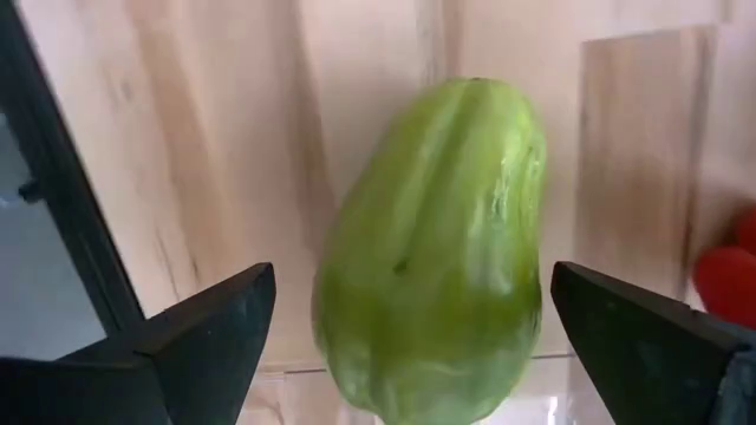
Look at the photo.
Q: How far away from the fingertips is the green pepper?
A: It's 2.2 cm.
